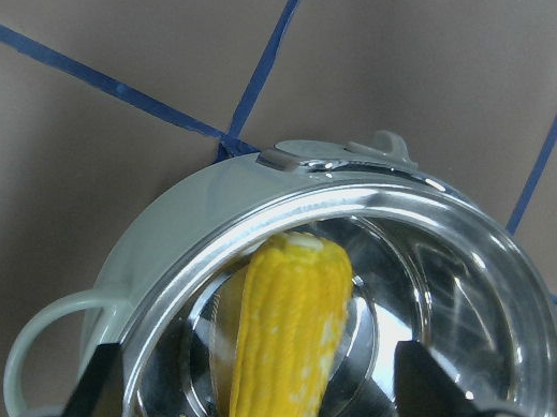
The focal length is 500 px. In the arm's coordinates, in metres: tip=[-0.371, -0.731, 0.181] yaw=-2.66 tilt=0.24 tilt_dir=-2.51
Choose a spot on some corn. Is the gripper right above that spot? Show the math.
Corn: pixel (297, 280)
Going straight down, the gripper lands at: (173, 246)
Error right in the picture ≈ 0.046 m
Error up in the picture ≈ 0.002 m
Picture right, in the arm's axes = (cos(yaw), sin(yaw)) = (cos(-2.66), sin(-2.66)) = (-0.886, -0.463)
Picture up, in the arm's axes = (-sin(yaw), cos(yaw)) = (0.463, -0.886)
Move = error right * picture right + error up * picture up = 0.046 * (-0.886, -0.463) + 0.002 * (0.463, -0.886) = (-0.040, -0.023) m
New position = tip + move = (-0.371, -0.731) + (-0.040, -0.023) = (-0.411, -0.754) m
Length of the move = sqrt((-0.040)^2 + (-0.023)^2) = 0.046 m
Lined up (within 0.02 m)? 0.046 >= 0.02, so no
